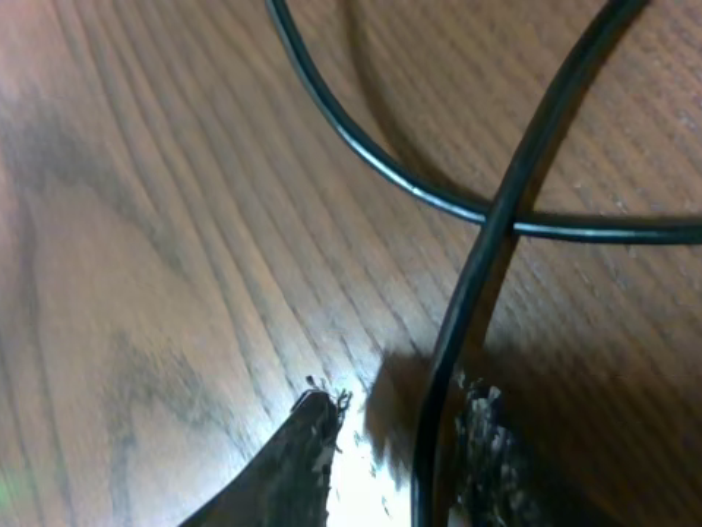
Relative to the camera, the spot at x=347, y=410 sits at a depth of 0.111 m.
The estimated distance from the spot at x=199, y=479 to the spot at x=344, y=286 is 0.066 m.
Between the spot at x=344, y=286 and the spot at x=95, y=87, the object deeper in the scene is the spot at x=95, y=87.
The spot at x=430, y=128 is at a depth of 0.107 m.
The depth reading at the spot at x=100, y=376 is 0.149 m.
